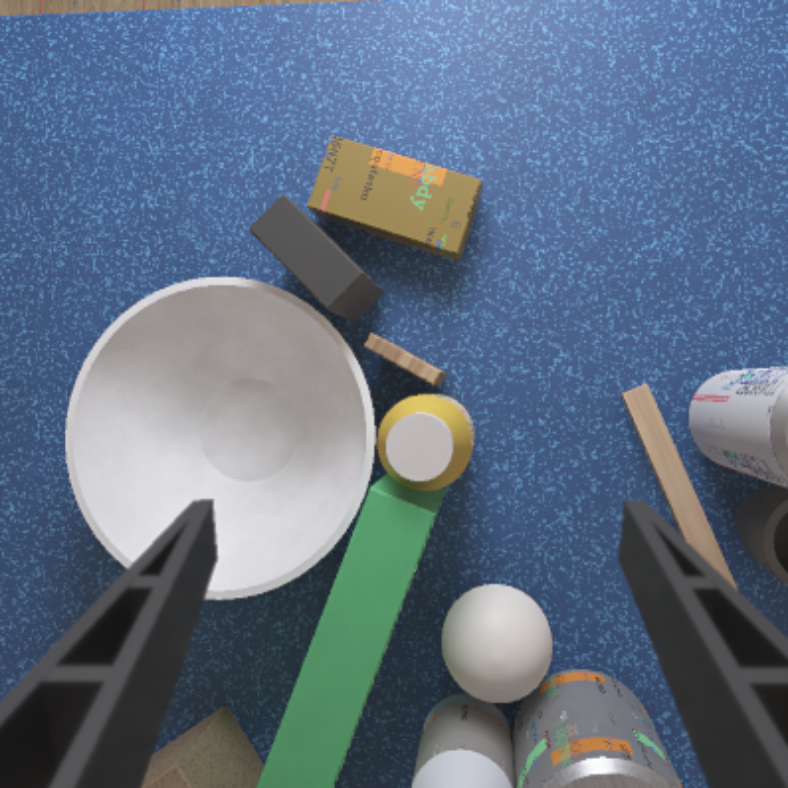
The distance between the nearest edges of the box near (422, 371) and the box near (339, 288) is 0.8 inches.
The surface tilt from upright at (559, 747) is 0 degrees.
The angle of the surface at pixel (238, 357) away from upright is 49 degrees.
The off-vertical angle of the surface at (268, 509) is 48 degrees.
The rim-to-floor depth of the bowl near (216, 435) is 2.1 inches.
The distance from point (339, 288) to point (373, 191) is 3.2 inches.
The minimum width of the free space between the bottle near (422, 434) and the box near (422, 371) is 0.2 inches.
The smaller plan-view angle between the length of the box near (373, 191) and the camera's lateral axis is 19 degrees.
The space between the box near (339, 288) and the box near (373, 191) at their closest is 0.2 inches.
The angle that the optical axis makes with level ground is 83 degrees.
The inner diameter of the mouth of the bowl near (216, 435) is 6.1 inches.
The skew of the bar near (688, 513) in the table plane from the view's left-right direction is 68 degrees.
